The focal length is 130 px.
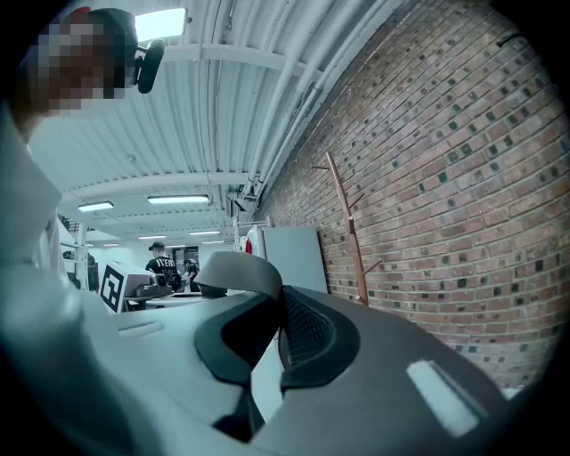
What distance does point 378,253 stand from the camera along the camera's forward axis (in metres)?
0.707

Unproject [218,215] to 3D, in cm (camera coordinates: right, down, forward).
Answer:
(-209.3, -29.1, 389.9)

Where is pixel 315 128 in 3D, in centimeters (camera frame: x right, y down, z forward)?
(29.0, -94.2, 114.0)

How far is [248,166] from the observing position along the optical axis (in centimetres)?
241.9

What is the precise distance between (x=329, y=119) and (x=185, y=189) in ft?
10.547

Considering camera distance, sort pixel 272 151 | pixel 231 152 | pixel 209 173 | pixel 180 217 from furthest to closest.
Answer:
pixel 180 217 → pixel 209 173 → pixel 231 152 → pixel 272 151

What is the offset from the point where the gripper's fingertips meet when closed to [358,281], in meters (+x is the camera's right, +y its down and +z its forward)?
(0.296, 0.177, 0.369)

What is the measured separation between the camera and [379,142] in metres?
0.616

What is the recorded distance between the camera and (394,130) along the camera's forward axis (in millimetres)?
514

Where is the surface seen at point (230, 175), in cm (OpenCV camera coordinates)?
(-109.5, -97.0, 243.2)

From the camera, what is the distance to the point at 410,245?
532 millimetres

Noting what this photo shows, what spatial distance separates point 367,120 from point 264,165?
1453 millimetres

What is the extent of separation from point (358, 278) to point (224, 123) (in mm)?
2103

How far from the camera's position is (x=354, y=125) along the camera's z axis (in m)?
0.741

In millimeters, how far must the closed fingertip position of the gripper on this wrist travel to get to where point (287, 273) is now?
923

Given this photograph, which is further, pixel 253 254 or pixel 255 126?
pixel 255 126

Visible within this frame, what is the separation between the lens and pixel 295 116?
1125mm

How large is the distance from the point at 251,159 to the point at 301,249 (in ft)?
6.345

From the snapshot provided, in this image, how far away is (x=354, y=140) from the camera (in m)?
0.780

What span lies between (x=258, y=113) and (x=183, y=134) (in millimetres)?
1082

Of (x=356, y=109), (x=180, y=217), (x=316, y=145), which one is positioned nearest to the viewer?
(x=356, y=109)

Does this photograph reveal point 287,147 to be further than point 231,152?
No

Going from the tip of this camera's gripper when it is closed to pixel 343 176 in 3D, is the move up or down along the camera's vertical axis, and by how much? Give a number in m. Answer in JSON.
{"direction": "up", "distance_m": 0.407}

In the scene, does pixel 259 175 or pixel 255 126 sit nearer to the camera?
pixel 255 126

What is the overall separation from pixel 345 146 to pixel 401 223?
66.0 centimetres

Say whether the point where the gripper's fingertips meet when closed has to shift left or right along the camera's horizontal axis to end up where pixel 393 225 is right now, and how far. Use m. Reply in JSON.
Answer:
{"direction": "right", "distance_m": 0.589}

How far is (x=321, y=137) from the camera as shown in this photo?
3.546ft
